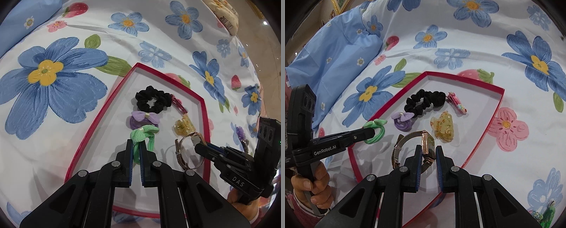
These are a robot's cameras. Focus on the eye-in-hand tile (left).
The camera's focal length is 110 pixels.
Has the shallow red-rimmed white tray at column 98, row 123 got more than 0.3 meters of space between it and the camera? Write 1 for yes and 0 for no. 0
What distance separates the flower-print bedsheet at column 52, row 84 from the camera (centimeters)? That's 14.9 centimeters.
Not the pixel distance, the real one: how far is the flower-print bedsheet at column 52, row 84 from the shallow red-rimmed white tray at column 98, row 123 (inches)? About 4.7 inches apart.
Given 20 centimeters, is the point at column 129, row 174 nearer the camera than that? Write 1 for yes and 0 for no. 1
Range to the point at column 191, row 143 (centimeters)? Roughly 19.4 centimeters.
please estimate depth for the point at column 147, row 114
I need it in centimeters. It's about 17.5 centimeters away.
